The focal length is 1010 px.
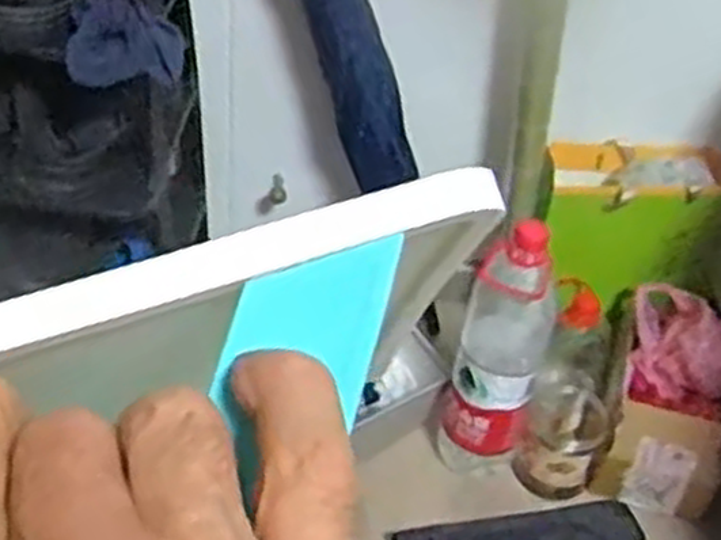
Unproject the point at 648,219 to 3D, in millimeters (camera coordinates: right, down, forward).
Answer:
(316, -56, 1118)

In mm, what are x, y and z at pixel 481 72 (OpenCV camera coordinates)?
(127, -208, 1067)

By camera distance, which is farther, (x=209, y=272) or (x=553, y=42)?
(x=553, y=42)

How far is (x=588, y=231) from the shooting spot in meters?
1.15

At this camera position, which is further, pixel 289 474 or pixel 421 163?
pixel 421 163

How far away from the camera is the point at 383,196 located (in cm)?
22.7

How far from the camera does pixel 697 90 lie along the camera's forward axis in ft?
3.74

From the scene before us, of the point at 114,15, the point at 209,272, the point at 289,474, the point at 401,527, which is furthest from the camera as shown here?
the point at 401,527

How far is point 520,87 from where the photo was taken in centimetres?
106.6

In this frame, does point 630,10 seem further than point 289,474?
Yes

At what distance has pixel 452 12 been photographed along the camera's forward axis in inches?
40.72

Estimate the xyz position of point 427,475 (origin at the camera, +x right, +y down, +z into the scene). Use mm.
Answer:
(70, 218, 1072)

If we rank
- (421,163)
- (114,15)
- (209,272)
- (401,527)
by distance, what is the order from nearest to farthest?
(209,272) → (114,15) → (401,527) → (421,163)

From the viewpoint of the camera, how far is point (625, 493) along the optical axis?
1.06 meters

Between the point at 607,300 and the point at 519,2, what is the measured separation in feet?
1.14

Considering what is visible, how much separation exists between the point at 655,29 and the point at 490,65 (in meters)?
0.22

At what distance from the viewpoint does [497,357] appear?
1.00 m

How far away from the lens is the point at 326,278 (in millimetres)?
222

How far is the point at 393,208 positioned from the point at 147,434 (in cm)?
8.0

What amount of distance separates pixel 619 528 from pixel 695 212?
343 mm

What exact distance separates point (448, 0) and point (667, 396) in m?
0.47

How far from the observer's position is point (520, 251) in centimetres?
91.5

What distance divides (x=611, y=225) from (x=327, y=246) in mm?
965
